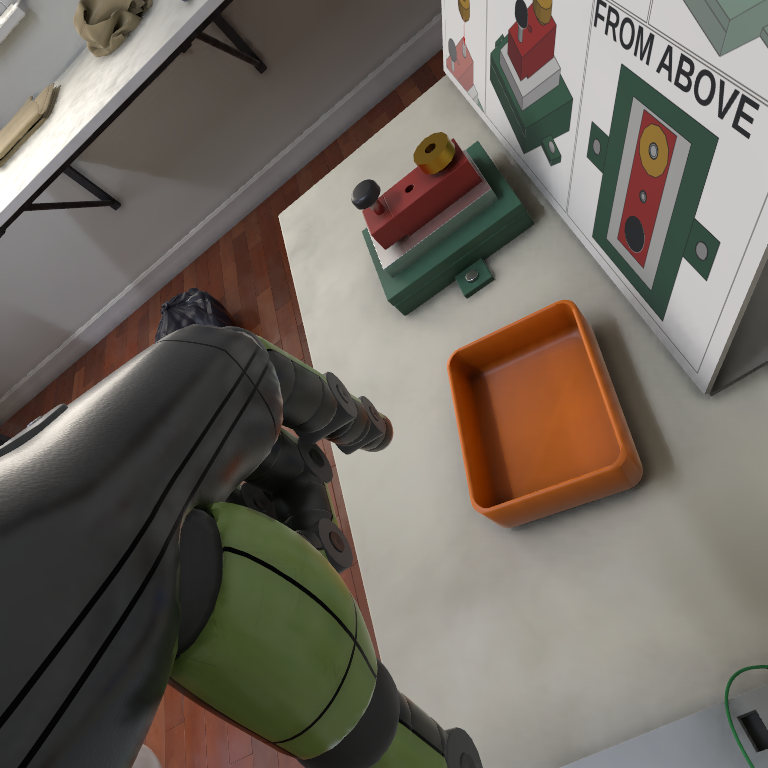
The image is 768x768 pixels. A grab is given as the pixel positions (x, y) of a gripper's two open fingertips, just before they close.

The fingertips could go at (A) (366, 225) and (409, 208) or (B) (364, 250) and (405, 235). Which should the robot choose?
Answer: A

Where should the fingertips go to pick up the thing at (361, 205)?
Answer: [[366, 238], [409, 196]]

